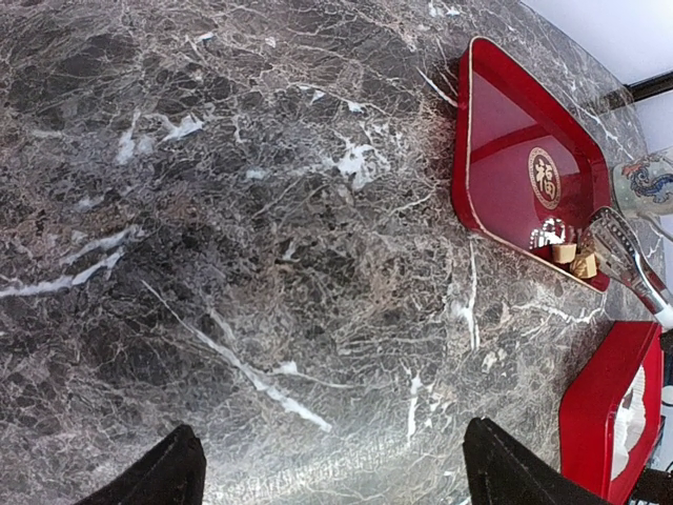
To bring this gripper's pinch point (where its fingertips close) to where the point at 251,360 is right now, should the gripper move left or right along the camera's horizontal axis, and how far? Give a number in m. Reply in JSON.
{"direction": "left", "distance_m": 0.037}

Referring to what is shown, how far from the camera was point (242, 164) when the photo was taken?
16.5cm

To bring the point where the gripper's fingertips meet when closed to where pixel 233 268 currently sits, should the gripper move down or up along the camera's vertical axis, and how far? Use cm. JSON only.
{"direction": "up", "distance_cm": 4.7}

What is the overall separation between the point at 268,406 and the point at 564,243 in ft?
0.879

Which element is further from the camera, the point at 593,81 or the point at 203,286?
the point at 593,81

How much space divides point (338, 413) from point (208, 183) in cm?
13.0

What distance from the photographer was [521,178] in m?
0.256

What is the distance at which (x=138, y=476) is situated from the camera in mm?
62

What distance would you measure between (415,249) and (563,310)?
18.3 cm

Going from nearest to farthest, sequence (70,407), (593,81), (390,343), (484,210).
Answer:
1. (70,407)
2. (390,343)
3. (484,210)
4. (593,81)

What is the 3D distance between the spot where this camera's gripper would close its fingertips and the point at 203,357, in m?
0.081

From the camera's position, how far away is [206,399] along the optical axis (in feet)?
0.484

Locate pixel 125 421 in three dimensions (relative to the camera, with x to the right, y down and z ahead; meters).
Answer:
(-0.089, 0.074, 0.131)

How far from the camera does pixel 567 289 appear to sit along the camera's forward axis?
27.9cm

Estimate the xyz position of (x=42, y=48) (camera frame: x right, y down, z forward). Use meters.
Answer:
(-0.144, -0.103, 0.122)

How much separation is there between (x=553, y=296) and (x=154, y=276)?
297mm

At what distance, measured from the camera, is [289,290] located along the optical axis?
0.556ft

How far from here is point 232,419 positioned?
0.497 ft

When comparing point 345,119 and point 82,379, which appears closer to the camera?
point 82,379

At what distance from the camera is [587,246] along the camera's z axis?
266 mm

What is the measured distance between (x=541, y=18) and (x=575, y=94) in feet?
0.357

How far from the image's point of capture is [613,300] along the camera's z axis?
334 mm

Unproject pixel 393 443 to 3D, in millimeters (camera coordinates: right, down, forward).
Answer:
(38, 109, 187)

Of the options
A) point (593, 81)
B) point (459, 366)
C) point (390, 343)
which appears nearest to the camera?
point (390, 343)

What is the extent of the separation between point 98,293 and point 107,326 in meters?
0.015

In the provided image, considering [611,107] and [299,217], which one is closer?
[299,217]

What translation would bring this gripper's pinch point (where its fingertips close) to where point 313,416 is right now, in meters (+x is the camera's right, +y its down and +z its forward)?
(-0.009, 0.027, 0.076)
